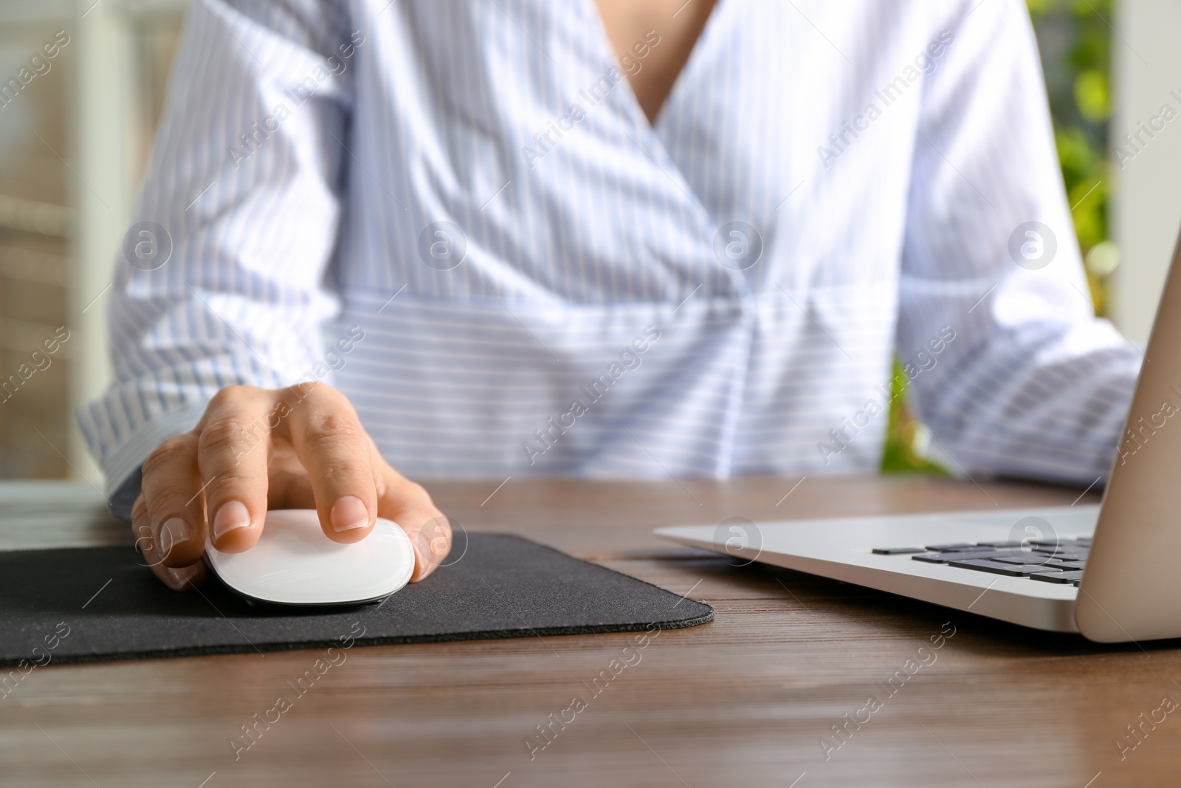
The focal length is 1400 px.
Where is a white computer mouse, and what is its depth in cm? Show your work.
Position in the image: (317, 563)
Endpoints: (206, 561), (413, 561)
Apparent size = 413 - 206 = 207 px
Actual size ≈ 6.5 cm
Distance = focal length × actual size / apparent size = 1400 × 6.5 / 207 = 44.0 cm
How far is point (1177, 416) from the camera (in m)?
0.365
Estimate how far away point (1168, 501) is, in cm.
37.1
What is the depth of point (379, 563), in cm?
44.3
